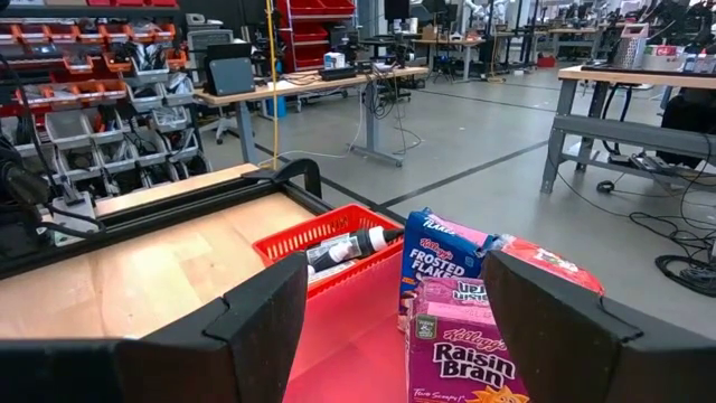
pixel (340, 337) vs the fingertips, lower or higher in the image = lower
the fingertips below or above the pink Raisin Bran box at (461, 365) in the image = above
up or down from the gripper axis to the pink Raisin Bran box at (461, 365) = down
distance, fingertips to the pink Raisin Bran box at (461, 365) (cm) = 13.9
